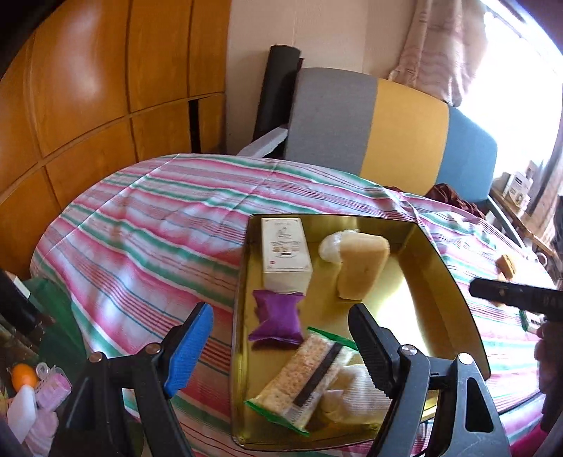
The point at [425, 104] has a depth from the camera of 666 millimeters.
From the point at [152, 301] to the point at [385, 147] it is 1019 millimeters.
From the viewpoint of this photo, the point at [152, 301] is 237 millimeters away.
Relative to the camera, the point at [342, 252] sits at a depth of 234 millimeters.
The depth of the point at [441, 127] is 683 millimeters.
